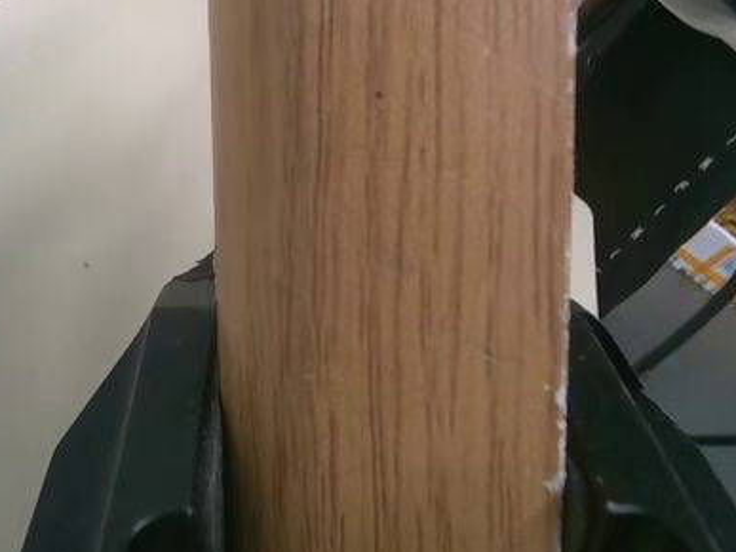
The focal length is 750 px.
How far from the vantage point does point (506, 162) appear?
0.063 metres

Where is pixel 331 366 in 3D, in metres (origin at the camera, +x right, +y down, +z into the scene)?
(-0.003, 0.007, 0.062)

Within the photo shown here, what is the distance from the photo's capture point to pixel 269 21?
2.42 inches

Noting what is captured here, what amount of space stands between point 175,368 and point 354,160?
27 mm

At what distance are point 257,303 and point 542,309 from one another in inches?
0.94

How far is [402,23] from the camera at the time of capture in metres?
0.060

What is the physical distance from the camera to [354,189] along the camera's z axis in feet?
0.201

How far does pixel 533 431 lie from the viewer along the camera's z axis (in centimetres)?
6.5

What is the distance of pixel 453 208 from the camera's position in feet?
0.205

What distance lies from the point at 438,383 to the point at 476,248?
0.038 ft

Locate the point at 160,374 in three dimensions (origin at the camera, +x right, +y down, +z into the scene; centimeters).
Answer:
(-2.0, 0.9, 7.0)

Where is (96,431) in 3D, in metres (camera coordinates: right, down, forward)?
(-0.024, 0.014, 0.065)

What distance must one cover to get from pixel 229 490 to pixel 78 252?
0.227 metres

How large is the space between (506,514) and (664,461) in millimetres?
14

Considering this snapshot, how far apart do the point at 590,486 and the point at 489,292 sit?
1.8cm

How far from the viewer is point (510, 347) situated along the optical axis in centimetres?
6.4

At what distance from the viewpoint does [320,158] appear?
6.1cm

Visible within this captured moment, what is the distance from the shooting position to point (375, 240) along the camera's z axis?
0.203 feet
